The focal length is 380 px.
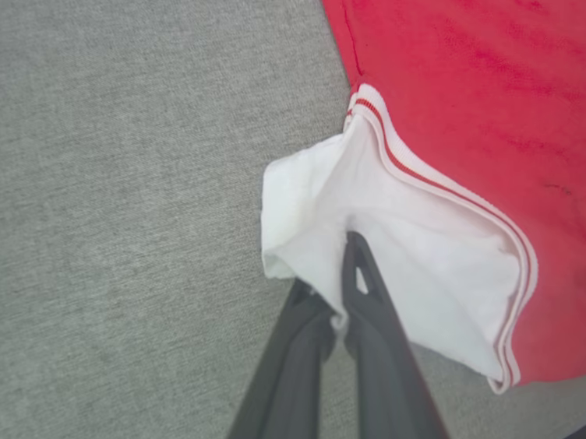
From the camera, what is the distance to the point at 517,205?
0.175 meters

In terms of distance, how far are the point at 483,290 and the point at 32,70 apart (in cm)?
22.3

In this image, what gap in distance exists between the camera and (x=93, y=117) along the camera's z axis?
18.0cm

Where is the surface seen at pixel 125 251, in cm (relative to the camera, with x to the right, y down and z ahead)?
(-6.7, 1.3, 16.8)

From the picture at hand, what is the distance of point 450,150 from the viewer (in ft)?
0.592

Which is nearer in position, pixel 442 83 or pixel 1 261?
pixel 1 261

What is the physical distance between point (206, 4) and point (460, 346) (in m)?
0.201

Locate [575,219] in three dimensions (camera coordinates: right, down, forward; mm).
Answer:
(143, 0, 174)

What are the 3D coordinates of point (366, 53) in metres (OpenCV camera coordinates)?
(0.037, -0.084, 0.189)

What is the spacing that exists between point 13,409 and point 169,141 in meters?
0.119

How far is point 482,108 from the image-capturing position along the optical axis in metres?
0.186

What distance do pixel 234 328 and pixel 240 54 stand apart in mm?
128

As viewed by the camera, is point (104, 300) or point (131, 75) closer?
point (104, 300)

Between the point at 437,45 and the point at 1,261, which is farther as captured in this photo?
the point at 437,45

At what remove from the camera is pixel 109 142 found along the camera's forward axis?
0.178m

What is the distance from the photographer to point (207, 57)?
0.621ft

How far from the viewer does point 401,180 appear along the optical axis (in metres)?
0.170

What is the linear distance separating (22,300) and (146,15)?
13.8 centimetres

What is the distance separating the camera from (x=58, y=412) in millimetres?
155

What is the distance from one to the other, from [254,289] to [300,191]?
46mm

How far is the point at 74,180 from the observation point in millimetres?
174
